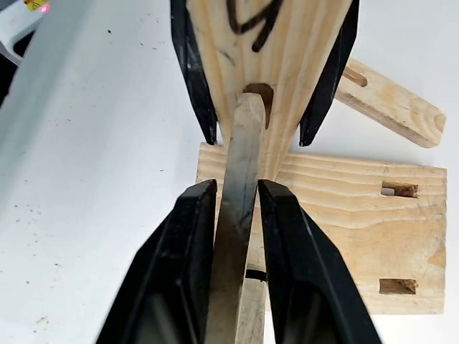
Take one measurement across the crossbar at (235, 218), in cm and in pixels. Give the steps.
Actual size ≈ 1.3 cm
Endpoints: (218, 216), (251, 221)
Size in pixels = sqrt((251 - 218)^2 + (221 - 216)^2) = 33 px
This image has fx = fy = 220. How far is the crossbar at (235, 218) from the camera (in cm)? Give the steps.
Depth = focal length * actual size / size in pixels = 220 * 1.3 / 33 = 8.7 cm
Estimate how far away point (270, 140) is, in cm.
12.9
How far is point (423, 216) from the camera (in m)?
0.19
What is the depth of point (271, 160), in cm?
14.2
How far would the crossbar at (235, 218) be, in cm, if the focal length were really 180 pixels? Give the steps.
Depth = focal length * actual size / size in pixels = 180 * 1.3 / 33 = 7.1 cm
